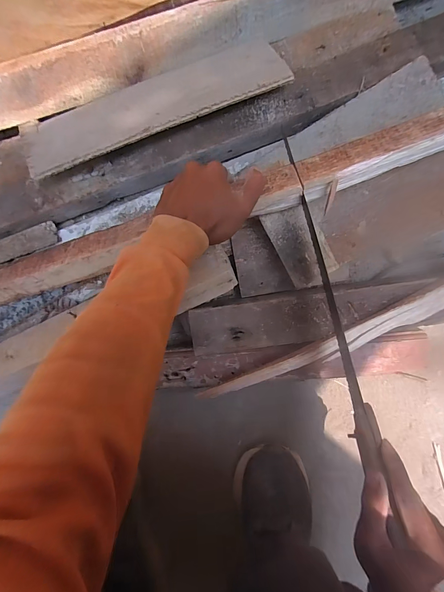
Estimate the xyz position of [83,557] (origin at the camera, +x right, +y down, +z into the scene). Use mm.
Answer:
(-80, 151, 170)

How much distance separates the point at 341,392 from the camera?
0.46 meters

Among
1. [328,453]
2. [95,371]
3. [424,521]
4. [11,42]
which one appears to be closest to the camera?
[95,371]

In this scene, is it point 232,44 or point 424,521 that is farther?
point 232,44

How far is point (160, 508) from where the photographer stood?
49.5cm

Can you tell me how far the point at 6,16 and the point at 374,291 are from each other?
54.7 centimetres

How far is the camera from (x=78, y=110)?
387 mm

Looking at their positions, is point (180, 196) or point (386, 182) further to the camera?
point (386, 182)

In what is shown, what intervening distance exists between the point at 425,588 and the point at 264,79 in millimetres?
526

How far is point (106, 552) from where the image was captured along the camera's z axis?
18.7cm

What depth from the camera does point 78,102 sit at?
39.8cm

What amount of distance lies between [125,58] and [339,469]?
2.134ft

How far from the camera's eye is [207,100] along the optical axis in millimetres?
353

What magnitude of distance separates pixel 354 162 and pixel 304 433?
0.39 metres

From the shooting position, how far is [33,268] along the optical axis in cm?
37.9

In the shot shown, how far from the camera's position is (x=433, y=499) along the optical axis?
0.46 meters

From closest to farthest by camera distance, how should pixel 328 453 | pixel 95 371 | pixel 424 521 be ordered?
pixel 95 371
pixel 424 521
pixel 328 453

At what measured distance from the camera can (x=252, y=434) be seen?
474 mm

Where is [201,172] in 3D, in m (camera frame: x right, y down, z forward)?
(-0.022, -0.129, 0.311)

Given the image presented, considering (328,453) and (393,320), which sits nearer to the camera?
(393,320)

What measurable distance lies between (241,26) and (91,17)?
18.6cm

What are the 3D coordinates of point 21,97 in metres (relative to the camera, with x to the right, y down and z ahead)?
(-0.254, -0.250, 0.373)

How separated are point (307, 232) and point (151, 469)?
1.511 feet
